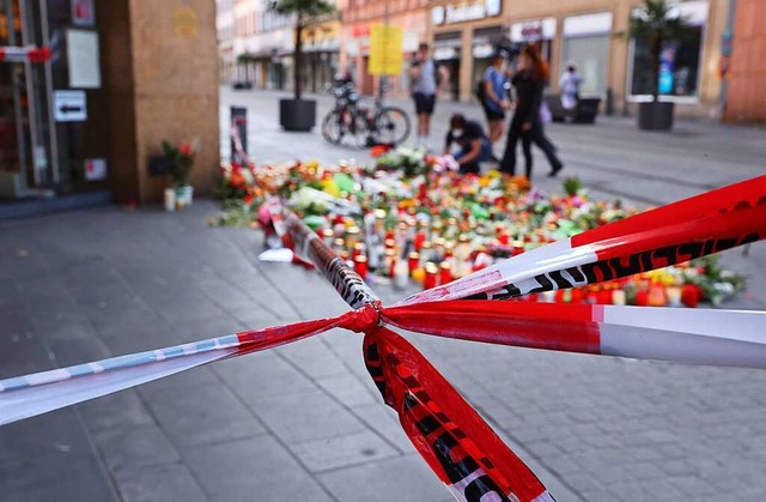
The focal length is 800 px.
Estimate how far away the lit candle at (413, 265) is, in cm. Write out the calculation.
Endpoints: (411, 252), (411, 276)
Physical size ≈ 17.5 cm
Size in the image = 276 − 252 = 24 px
Distance from the camera = focal length × physical size / size in the image = 800 × 17.5 / 24 = 583.3 cm
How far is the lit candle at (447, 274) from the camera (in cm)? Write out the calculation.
Endpoints: (443, 261), (447, 283)
Physical size ≈ 15.0 cm
Size in the image = √((447 − 443)² + (283 − 261)²) = 22 px
Distance from the camera = focal length × physical size / size in the image = 800 × 15.0 / 22 = 545.5 cm
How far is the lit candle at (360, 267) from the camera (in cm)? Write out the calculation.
Endpoints: (361, 254), (363, 279)
Physical size ≈ 17.2 cm
Size in the image = √((363 − 361)² + (279 − 254)²) = 25 px
Distance from the camera = focal length × physical size / size in the image = 800 × 17.2 / 25 = 550.4 cm
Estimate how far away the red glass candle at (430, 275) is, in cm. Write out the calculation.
Endpoints: (431, 261), (429, 288)
Physical size ≈ 18.0 cm
Size in the image = √((431 − 429)² + (288 − 261)²) = 27 px
Distance from the camera = focal length × physical size / size in the image = 800 × 18.0 / 27 = 533.3 cm
